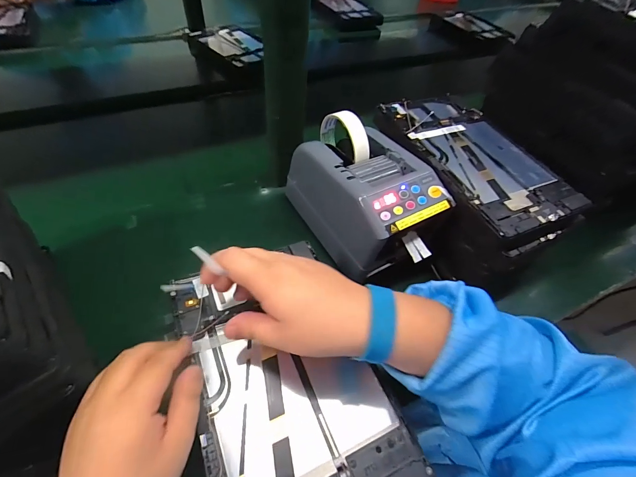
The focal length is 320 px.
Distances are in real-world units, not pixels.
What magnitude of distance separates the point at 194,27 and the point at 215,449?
1055 mm

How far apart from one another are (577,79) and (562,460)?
492 millimetres

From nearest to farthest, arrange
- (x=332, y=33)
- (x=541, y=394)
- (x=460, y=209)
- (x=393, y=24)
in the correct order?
(x=541, y=394) < (x=460, y=209) < (x=332, y=33) < (x=393, y=24)

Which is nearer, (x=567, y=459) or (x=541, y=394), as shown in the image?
(x=567, y=459)

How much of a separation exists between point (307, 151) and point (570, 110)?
15.70 inches

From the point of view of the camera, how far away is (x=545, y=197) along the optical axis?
35.3 centimetres

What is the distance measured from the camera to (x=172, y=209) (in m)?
0.472

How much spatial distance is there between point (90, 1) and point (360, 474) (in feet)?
4.681

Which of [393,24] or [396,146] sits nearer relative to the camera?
[396,146]

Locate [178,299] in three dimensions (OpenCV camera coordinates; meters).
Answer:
(-0.131, 0.057, 0.297)

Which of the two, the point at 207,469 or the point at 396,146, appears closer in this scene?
the point at 207,469

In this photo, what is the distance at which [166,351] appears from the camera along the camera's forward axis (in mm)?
233

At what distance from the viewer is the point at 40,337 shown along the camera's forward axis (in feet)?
0.681

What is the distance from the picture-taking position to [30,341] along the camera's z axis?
0.195 metres

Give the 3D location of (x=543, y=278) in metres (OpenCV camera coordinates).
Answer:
(0.391, 0.070, 0.548)

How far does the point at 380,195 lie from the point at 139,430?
0.274 metres

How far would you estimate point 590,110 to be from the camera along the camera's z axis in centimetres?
44.3

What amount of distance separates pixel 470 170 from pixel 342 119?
163 mm

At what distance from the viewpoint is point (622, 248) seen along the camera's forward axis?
534mm

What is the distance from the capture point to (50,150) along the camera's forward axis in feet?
2.156

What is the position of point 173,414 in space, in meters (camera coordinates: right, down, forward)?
(-0.100, 0.122, 0.219)

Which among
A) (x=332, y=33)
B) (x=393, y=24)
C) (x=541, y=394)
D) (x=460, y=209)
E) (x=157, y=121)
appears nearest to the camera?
(x=541, y=394)

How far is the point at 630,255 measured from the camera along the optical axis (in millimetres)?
516
